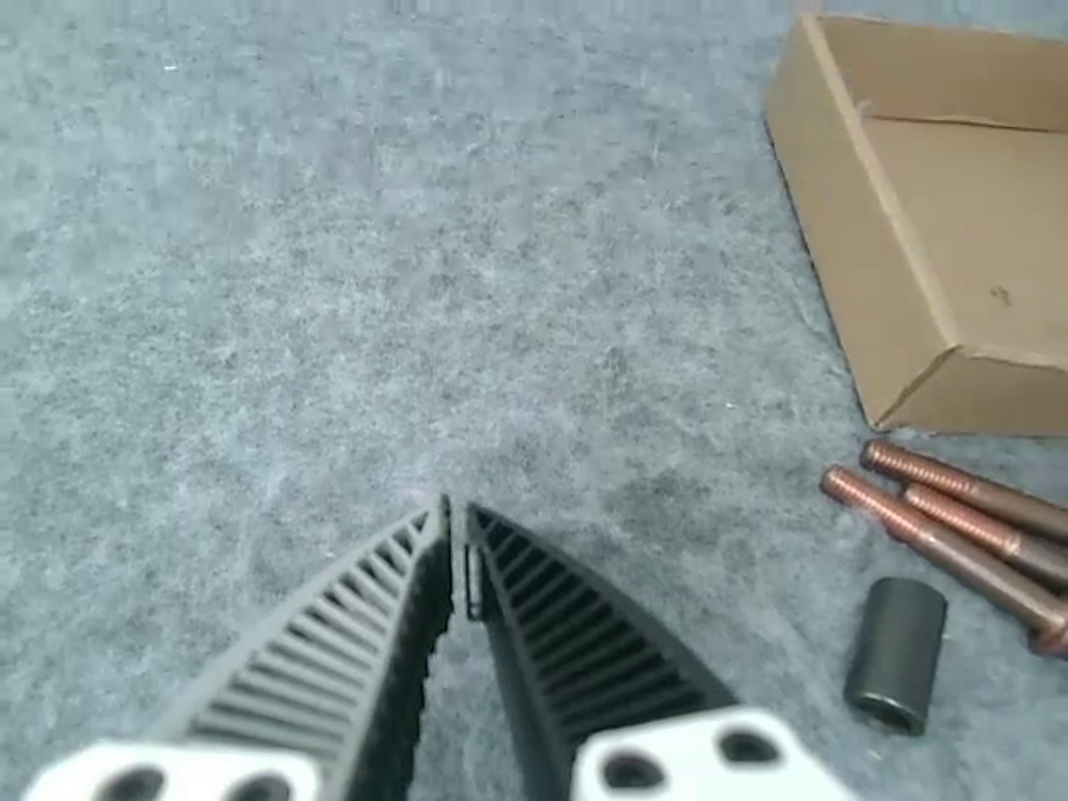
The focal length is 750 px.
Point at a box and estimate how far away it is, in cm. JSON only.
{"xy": [868, 234], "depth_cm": 22.6}
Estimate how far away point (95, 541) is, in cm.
17.6
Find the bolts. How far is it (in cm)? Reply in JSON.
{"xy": [952, 516], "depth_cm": 20.4}
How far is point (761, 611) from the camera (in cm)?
19.0
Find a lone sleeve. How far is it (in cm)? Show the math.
Position in the image: (895, 651)
Edges: (882, 721), (910, 580)
Span in pixels = √((910 − 882)² + (721 − 580)²) = 144 px
Real span ≈ 3.4 cm
Depth = focal length × real span / span in pixels = 750 × 3.4 / 144 = 17.7 cm
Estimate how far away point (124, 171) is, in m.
0.243
